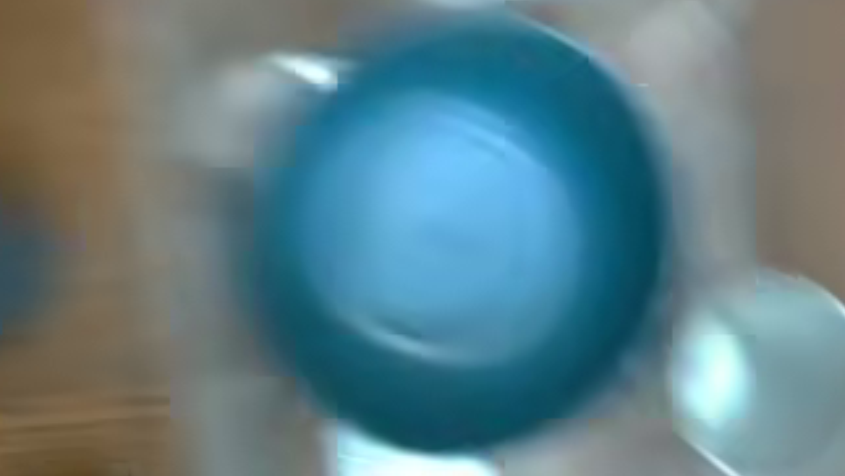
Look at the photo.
> Hey, how wide's the inner blue cup near (456, 255)?
A. 515mm B. 92mm C. 163mm D. 290mm
C
> From this vantage point, how far off is the inner blue cup near (456, 255)?
A. 255mm B. 559mm C. 378mm D. 827mm
C
